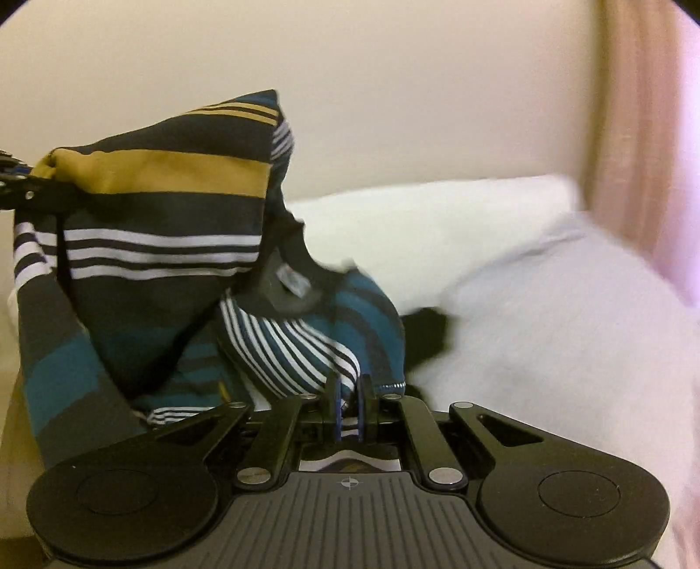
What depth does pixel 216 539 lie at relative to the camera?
0.125 feet

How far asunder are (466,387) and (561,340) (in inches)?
5.53

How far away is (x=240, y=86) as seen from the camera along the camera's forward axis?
1.107ft

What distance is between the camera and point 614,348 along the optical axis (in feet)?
1.000

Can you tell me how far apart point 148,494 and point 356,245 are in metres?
0.367

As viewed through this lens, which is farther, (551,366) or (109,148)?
(551,366)

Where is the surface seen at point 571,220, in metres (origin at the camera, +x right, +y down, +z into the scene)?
(0.520, -0.190, 0.595)

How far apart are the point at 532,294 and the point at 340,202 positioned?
30.4cm

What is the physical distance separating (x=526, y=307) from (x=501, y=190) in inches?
9.61

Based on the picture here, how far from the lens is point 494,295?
1.430 feet

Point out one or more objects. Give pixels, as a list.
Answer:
- garment tag (292, 280)

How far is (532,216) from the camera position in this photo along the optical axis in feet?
1.750

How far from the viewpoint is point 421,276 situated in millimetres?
430

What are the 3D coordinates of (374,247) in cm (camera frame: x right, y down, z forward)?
(3.6, -7.0, 40.1)

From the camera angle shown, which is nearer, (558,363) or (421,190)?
(558,363)

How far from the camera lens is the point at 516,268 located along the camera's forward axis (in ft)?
1.540

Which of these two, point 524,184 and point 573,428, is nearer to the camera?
point 573,428

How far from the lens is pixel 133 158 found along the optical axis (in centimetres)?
16.7
